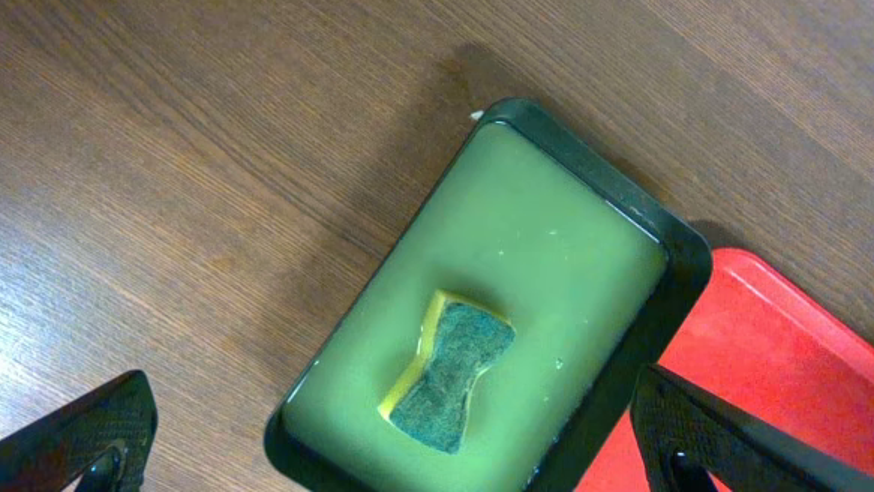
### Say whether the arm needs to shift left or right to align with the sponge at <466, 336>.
right

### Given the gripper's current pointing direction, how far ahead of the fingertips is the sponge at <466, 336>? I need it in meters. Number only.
0.180

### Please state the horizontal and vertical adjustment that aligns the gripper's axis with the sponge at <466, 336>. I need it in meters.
right: 0.045 and down: 0.132

